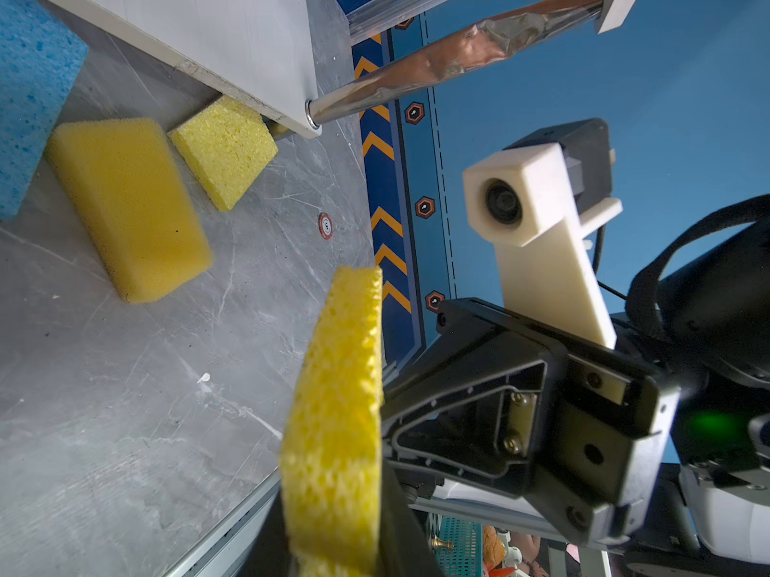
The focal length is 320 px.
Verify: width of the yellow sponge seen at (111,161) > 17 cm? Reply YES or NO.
NO
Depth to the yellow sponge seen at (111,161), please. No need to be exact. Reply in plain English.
About 21 cm.
